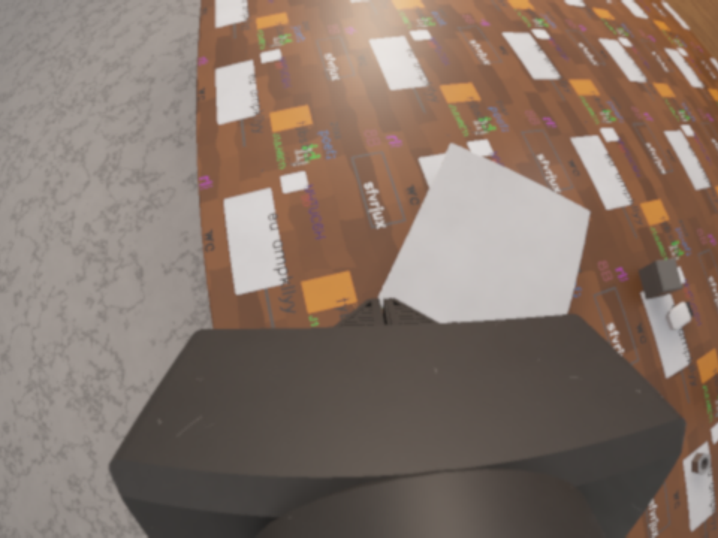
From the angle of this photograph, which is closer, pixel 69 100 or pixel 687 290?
pixel 687 290

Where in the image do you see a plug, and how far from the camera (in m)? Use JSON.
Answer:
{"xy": [679, 316], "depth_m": 0.263}

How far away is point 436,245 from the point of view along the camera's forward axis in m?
0.243

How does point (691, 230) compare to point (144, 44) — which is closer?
point (691, 230)

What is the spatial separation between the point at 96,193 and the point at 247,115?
1.438m

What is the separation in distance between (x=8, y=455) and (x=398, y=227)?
5.880ft

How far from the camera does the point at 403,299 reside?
9.11 inches

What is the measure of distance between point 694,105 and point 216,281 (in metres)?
0.639

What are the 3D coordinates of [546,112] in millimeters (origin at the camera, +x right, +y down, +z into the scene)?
(188, -158, 336)

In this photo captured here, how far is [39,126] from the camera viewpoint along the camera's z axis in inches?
58.34

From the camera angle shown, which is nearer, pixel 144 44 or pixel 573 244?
pixel 573 244

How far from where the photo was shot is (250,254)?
0.923 ft

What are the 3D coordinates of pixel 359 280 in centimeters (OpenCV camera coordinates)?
(0.1, 0.8, 27.7)

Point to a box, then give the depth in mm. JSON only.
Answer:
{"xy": [488, 245], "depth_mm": 244}

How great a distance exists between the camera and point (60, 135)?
4.770 ft

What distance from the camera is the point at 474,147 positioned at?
0.318 meters

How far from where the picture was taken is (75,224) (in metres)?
1.297

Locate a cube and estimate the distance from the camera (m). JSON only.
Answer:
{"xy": [660, 278], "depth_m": 0.254}

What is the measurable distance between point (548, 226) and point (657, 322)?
15.3 centimetres

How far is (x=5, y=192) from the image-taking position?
4.442ft

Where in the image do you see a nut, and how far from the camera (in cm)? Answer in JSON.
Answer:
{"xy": [700, 464], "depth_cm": 21.6}
